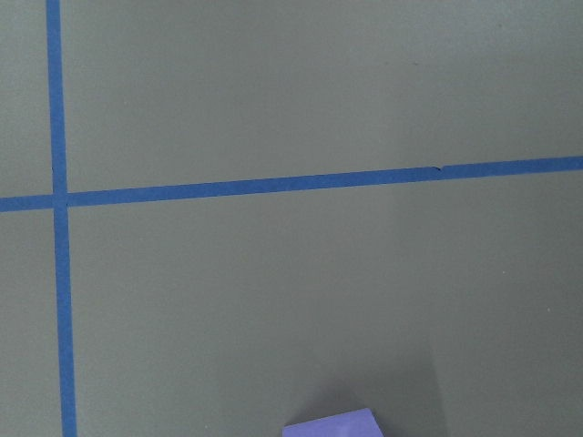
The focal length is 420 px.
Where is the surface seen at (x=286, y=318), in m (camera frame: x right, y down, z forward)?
(-0.003, 0.068, 0.292)

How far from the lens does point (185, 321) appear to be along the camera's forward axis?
0.959ft

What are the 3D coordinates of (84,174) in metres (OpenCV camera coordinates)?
(-0.146, -0.033, 0.298)

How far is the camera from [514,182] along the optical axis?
29.7 cm

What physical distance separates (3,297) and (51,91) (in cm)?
14.9

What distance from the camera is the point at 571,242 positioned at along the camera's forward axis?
0.294 meters

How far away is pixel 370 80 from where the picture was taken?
30.2cm

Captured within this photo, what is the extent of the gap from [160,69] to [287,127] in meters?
0.100

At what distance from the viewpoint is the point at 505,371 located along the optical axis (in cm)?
28.9

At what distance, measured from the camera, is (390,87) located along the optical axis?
30.1 cm

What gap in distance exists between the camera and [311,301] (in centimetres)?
29.3

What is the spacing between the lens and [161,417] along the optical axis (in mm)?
289

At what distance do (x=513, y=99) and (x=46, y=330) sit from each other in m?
0.366

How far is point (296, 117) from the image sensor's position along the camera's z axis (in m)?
0.300

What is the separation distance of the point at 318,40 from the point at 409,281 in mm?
183

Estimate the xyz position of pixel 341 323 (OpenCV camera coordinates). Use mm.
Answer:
(34, 71, 292)

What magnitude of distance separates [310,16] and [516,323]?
0.260 m

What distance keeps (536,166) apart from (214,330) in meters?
0.253
